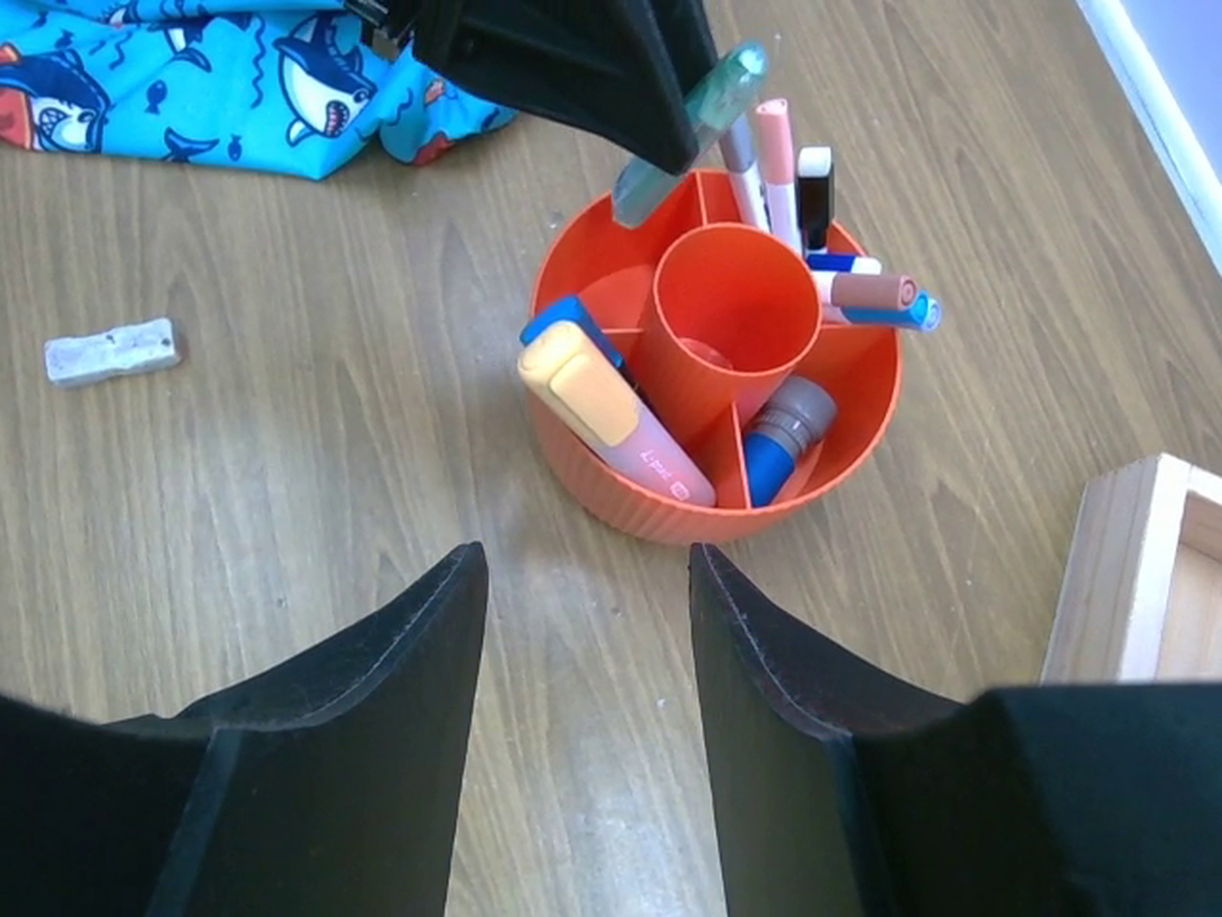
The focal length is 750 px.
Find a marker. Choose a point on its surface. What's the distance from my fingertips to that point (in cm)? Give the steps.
Where the fingertips would meet: at (585, 562), depth ~ 14.9 cm
Marker: at (562, 367), depth ~ 22.2 cm
Forward = object depth - fingertip depth = 22.2 - 14.9 = 7.3 cm
Right of the fingertips ~ -1.0 cm
Down from the fingertips ~ -4.8 cm
Straight-line distance = sqrt(forward**2 + right**2 + down**2) = sqrt(7.3**2 + (-1.0)**2 + (-4.8)**2) = 8.8 cm
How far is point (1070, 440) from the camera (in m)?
0.41
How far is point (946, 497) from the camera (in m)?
0.39
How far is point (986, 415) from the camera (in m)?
0.41
